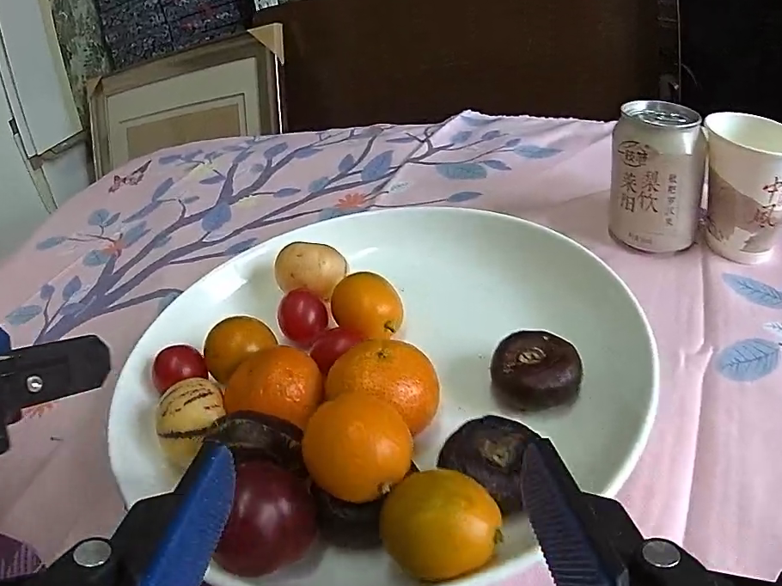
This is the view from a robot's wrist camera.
Would a student be correct in claiming the camera is closer to the orange at (355, 447) than to the paper cup? Answer: yes
Of the two ends of the x-interval covering the orange at (355, 447) and the paper cup, which, right or left, is set by the paper cup? Answer: right
To centre the paper cup in a zoomed-in view, which direction should the image itself be dragged, left or right? Answer: left
In a depth visualization where nearer surfaces are drawn brighter, which would appear darker, the paper cup or the orange at (355, 447)? Answer: the paper cup
